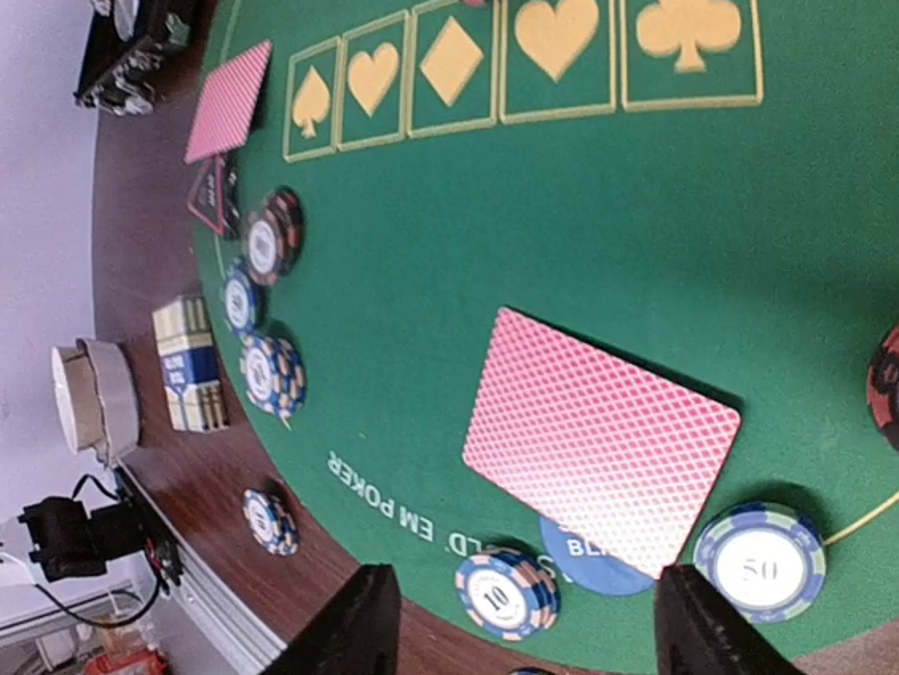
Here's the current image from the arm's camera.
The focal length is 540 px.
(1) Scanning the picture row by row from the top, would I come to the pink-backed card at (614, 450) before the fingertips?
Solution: Yes.
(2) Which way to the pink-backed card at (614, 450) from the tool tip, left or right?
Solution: Should be right.
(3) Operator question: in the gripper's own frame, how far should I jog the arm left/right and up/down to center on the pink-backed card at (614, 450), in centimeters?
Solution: Go 2.8 cm right and 2.0 cm down.
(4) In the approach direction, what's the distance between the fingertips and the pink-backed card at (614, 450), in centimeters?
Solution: Roughly 7.0 cm.
